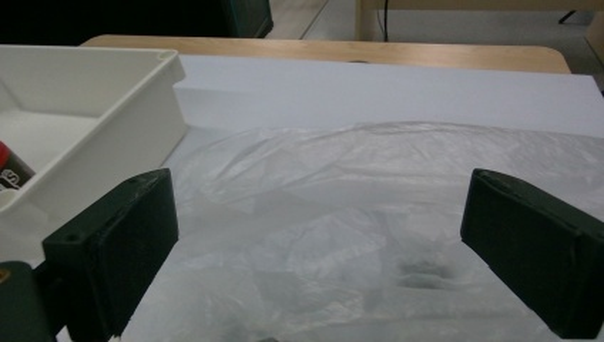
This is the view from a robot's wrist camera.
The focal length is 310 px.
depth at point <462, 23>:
1989 millimeters
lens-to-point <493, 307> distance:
176 millimeters
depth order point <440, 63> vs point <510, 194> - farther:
point <440, 63>
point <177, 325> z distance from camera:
188 millimeters
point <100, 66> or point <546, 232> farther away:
point <100, 66>
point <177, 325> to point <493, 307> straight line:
187 millimeters
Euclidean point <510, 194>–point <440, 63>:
384 millimeters
